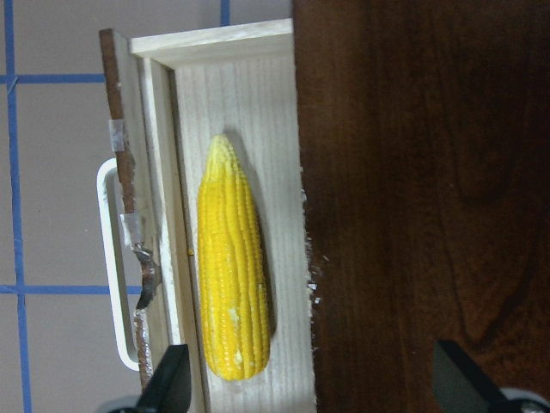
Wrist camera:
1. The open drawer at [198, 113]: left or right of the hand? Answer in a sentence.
Measured against the claw, the open drawer at [198, 113] lies left.
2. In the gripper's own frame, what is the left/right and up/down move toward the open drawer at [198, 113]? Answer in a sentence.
To center the open drawer at [198, 113] on the tool axis, the gripper moves 8 centimetres left and 12 centimetres up.
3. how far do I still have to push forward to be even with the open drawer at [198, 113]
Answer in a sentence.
The axial distance from the jaws to the open drawer at [198, 113] is 18 centimetres.
